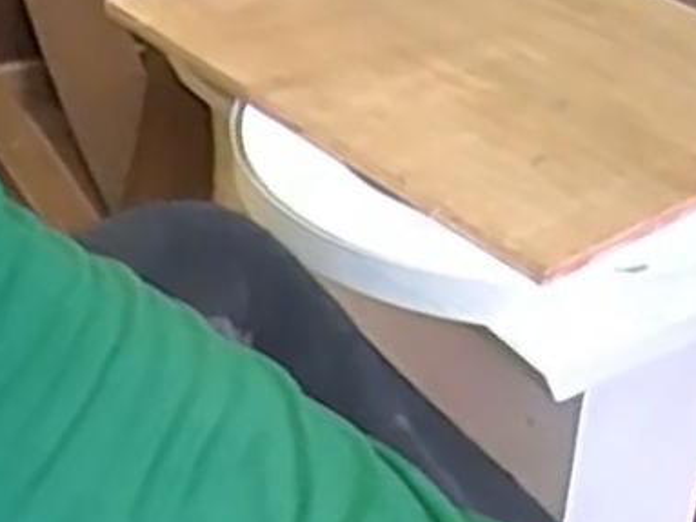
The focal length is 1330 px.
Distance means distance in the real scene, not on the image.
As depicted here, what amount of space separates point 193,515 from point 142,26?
42.2 cm

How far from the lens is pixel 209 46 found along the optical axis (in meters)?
0.702

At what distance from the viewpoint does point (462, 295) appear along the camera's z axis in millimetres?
568

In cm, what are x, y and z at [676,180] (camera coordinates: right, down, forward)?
(15.6, -3.8, 61.9)

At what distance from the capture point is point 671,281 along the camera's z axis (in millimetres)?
577

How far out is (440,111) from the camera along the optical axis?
2.165ft

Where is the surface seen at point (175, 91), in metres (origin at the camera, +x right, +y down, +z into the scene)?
(-0.169, -0.168, 1.356)

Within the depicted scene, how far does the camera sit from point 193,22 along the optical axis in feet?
2.362

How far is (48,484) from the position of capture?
1.205 feet

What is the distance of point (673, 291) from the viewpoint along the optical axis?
57.7 centimetres

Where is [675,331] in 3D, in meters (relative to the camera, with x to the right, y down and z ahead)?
(0.147, 0.032, 0.583)

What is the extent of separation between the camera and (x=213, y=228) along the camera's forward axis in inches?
22.76

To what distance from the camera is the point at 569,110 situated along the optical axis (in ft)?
2.201

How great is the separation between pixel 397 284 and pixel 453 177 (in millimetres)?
62

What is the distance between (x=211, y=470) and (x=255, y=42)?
381 mm

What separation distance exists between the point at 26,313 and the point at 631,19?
504mm
